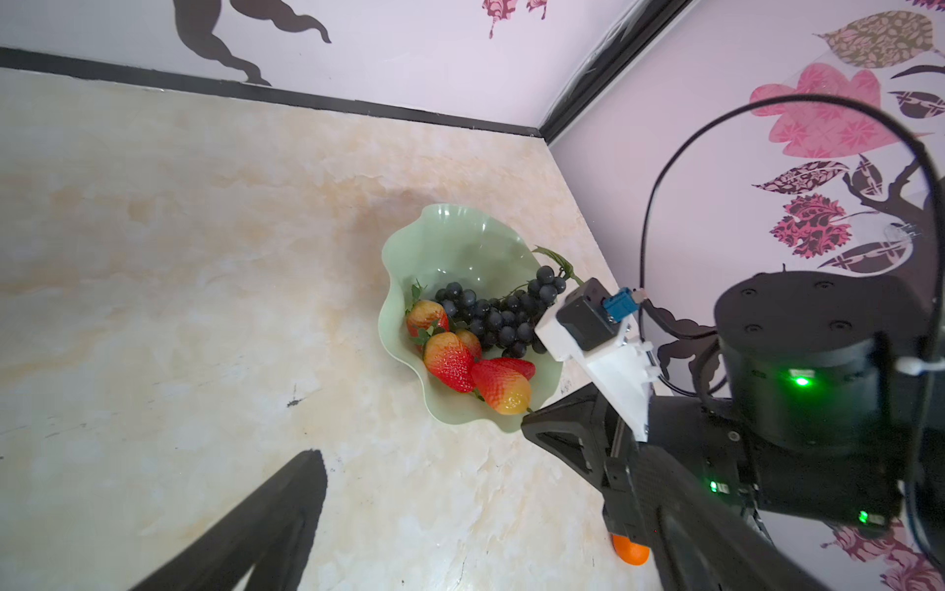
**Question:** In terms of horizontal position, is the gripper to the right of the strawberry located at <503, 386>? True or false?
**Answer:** False.

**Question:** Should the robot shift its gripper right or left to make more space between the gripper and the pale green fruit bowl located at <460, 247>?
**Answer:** Right.

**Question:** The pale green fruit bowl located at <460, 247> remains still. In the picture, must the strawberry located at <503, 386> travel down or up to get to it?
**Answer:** Up.

